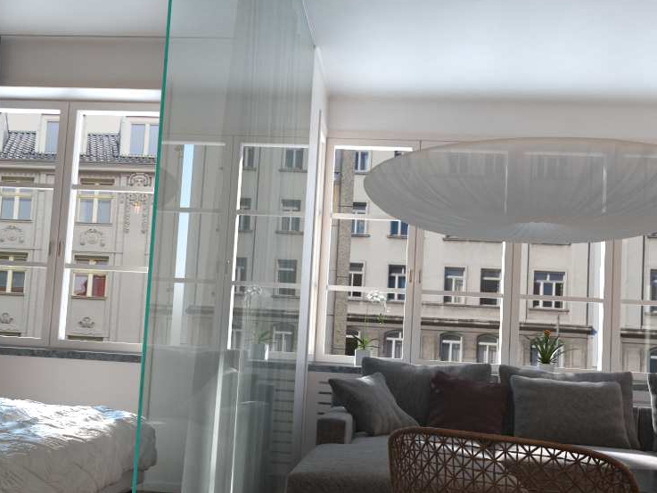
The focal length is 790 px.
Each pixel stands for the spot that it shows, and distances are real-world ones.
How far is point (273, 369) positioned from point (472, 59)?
8.05 ft

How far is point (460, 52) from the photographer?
4.96m

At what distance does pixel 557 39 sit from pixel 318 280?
2278 millimetres

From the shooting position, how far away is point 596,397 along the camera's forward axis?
4.68 meters

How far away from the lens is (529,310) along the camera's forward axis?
57.9 meters

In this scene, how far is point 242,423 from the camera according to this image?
3.12 meters

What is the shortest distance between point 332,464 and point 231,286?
95 cm

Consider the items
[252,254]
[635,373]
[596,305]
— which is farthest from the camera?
[596,305]

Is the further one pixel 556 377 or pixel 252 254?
pixel 556 377

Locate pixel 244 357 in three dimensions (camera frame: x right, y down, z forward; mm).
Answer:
(-335, 442, 3125)

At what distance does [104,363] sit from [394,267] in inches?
2297

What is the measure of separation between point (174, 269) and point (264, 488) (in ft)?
6.42

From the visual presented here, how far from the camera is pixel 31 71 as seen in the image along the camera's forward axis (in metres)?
5.13

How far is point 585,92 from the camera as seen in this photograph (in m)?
5.55

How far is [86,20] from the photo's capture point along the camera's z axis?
4777mm

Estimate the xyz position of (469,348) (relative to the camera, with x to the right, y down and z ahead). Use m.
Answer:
(10.62, 7.68, 59.32)

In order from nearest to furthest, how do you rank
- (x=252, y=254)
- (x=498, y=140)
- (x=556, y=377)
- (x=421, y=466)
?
1. (x=421, y=466)
2. (x=498, y=140)
3. (x=252, y=254)
4. (x=556, y=377)

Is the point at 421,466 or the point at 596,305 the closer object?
the point at 421,466

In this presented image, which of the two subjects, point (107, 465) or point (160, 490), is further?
point (107, 465)

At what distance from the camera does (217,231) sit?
2.60m

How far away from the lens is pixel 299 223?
15.0ft

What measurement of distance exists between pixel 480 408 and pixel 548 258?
55.4 m

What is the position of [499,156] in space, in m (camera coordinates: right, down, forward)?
(0.58, -0.30, 2.71)
